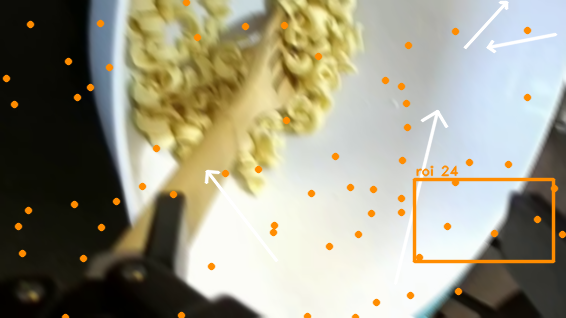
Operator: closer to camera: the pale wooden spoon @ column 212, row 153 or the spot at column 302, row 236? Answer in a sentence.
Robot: The nearer one is the pale wooden spoon @ column 212, row 153.
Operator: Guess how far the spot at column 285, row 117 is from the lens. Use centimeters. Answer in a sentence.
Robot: It's about 40.6 centimeters away.
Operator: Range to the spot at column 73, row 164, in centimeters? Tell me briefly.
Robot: 34.5 centimeters from the camera.
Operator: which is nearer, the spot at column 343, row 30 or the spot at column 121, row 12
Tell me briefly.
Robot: Should be the spot at column 121, row 12.
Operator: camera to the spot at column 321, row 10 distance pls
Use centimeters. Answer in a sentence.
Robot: I'd estimate 38.9 centimeters.
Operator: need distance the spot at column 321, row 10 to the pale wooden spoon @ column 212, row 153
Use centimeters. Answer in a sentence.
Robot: That's roughly 18.5 centimeters.
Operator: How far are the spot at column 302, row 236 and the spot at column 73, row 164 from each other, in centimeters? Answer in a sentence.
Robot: That's roughly 14.5 centimeters.
